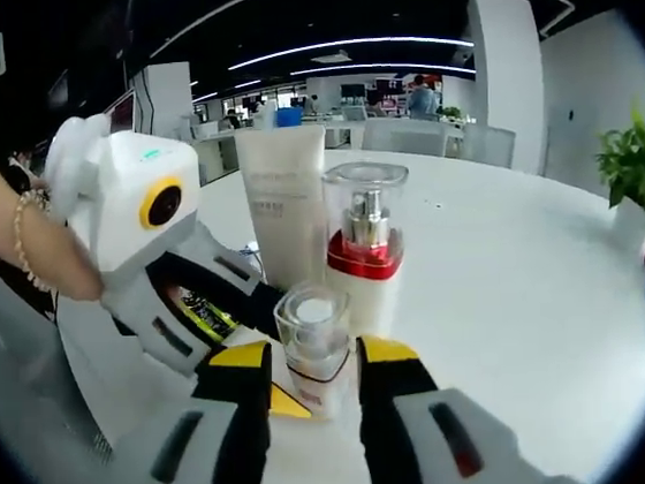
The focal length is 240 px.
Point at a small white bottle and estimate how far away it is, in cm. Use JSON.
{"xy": [361, 190], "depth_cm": 10.7}
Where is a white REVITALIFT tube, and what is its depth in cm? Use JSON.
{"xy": [282, 159], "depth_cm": 12.5}
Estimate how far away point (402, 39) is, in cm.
315.3
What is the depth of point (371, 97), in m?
4.169
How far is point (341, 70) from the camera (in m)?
4.622
